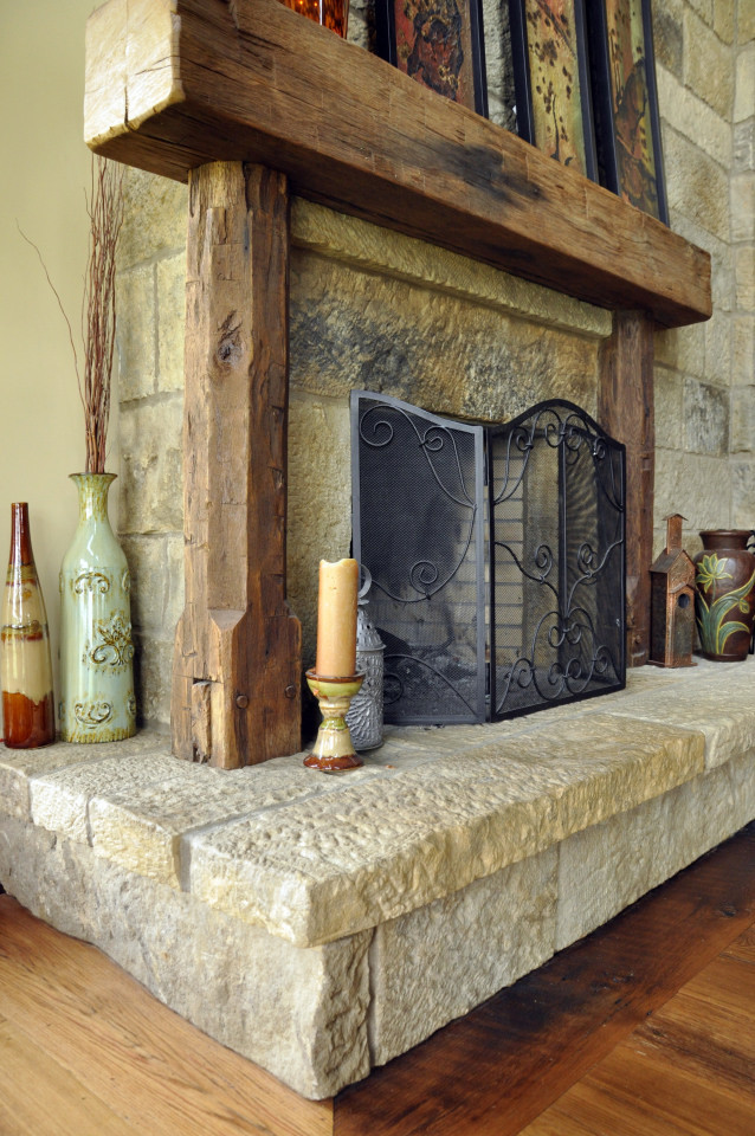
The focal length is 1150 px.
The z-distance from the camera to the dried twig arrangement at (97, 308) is 1.73 meters.
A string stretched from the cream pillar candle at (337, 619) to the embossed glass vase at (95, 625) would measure 0.40 meters.
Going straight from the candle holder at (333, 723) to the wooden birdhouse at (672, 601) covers 1.02 meters.
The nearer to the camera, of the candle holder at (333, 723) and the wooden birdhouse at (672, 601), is the candle holder.
